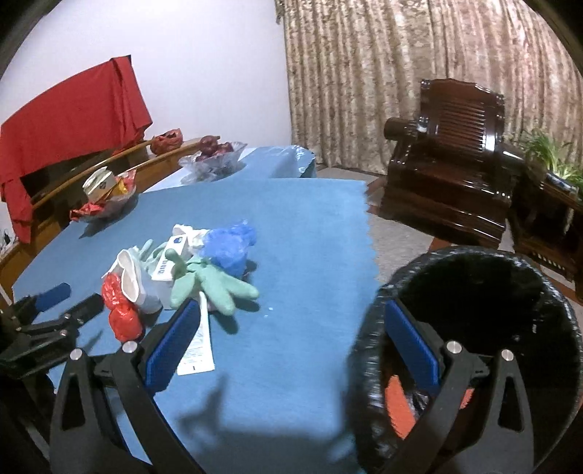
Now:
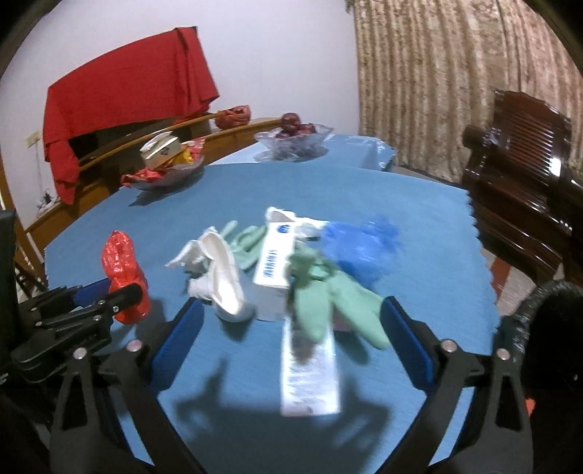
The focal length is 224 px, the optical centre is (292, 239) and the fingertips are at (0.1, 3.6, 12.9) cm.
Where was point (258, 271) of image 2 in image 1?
[155, 271]
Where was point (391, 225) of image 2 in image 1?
[248, 225]
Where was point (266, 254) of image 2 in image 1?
[163, 259]
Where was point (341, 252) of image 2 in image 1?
[214, 251]
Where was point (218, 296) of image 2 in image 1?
[127, 293]
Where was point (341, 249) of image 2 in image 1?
[214, 249]
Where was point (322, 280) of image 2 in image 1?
[193, 272]
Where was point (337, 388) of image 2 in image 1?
[210, 350]
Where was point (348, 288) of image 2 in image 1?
[212, 275]
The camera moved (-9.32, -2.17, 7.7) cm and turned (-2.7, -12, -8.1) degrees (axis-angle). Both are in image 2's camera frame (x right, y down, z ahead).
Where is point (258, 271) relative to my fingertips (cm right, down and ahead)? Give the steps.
Match in image 1: (155, 271)
Lens distortion: too large to triangulate
Depth by eye ≈ 20.3 cm
Right of the camera = (x - centre x) × depth / focal length = (258 - 292) × 20.3 / 224 = -3.1 cm
Down from the camera = (y - centre y) × depth / focal length = (271 - 239) × 20.3 / 224 = 2.9 cm
From the fingertips = (right, down, depth) - fingertips = (-3.1, 2.9, 20.3) - (0.1, 3.6, 12.9) = (-3.2, -0.7, 7.4) cm
Between the fingers? no
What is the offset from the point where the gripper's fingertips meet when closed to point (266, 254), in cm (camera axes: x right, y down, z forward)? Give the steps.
Match in image 1: (163, 259)
Lens distortion: too large to triangulate
Depth by eye ≈ 22.3 cm
Right of the camera = (x - centre x) × depth / focal length = (266 - 292) × 22.3 / 224 = -2.6 cm
Down from the camera = (y - centre y) × depth / focal length = (254 - 239) × 22.3 / 224 = 1.5 cm
From the fingertips = (right, down, depth) - fingertips = (-2.6, 1.5, 22.3) - (0.1, 3.6, 12.9) = (-2.7, -2.1, 9.4) cm
Between the fingers? no
